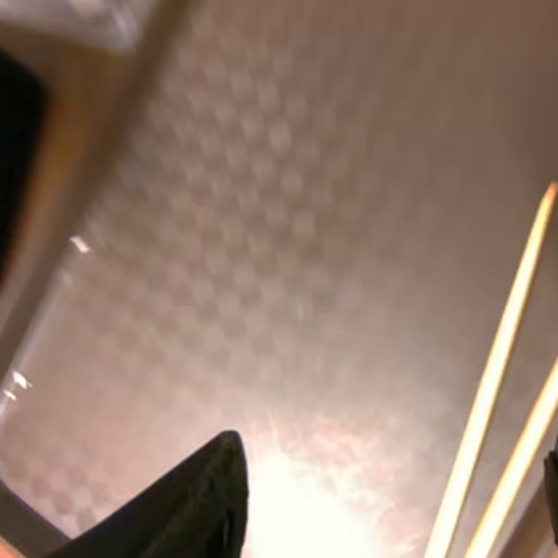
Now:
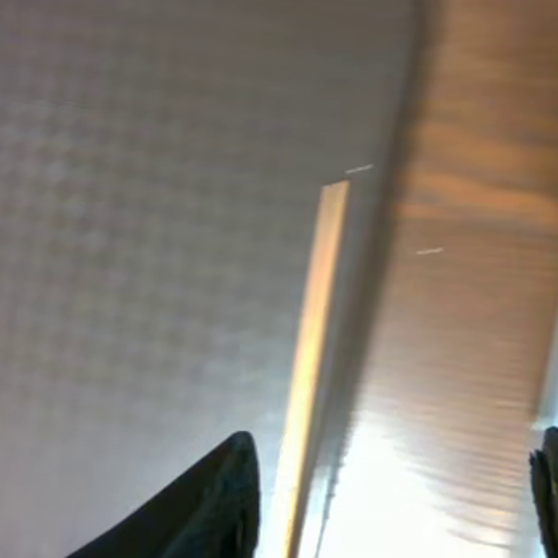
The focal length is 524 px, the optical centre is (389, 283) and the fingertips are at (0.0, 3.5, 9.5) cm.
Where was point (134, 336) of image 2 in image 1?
[319, 351]
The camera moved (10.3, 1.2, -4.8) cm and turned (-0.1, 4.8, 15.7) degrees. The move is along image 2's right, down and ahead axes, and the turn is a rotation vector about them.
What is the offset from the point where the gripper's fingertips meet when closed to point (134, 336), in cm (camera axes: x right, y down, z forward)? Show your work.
Match in image 1: (319, 351)
Lens distortion: small
With the camera's turn undone = (319, 351) rotated by (0.1, -4.8, -15.7) degrees = (296, 374)
Shift in x = 296 - 134 = 162 px
Pixels from centre = 296 - 389 = -93 px
Depth = (focal length * move right - pixels from centre * move ahead) / shift = (524 * 10.3 - (-93) * (-4.8)) / 162 = (5397.2 - 446.4) / 162 = 4950.8 / 162 = 30.6 cm
Right of the camera = (x - centre x) * depth / focal length = (134 - 389) * 30.6 / 524 = -14.9 cm
Down from the camera = (y - centre y) * depth / focal length = (336 - 283) * 30.6 / 524 = 3.1 cm
Offset = (right, down, depth) - fingertips = (-14.9, 3.1, 30.6) - (0.0, 3.5, 9.5) = (-14.9, -0.4, 21.1) cm
Is that point where the fingertips would close? no
